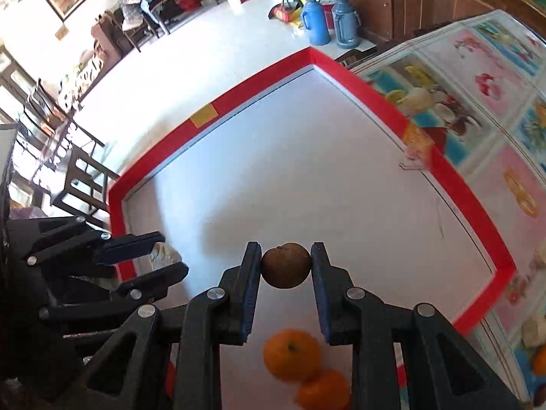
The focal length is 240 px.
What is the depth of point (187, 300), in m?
0.161
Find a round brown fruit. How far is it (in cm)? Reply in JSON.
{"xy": [287, 264], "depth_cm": 11.0}
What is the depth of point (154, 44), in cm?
247.2
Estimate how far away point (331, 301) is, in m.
0.075
